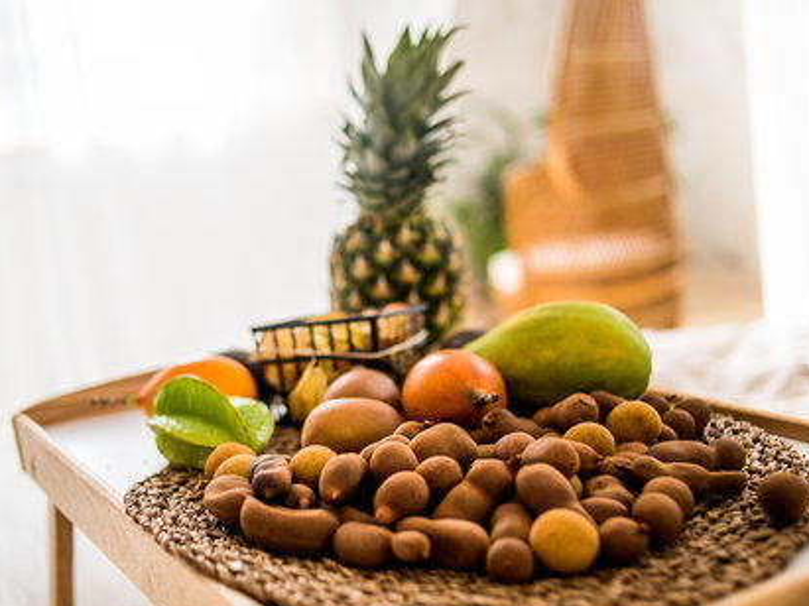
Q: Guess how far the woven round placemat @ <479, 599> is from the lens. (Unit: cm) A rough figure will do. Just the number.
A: 59
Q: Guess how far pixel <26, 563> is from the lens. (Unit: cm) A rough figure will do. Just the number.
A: 114
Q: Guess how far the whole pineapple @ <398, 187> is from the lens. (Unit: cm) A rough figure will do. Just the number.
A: 116
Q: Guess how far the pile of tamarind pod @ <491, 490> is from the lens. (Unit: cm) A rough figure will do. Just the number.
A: 64
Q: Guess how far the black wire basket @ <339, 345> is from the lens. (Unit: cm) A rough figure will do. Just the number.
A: 95
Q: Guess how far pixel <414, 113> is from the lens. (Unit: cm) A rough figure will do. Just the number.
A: 114
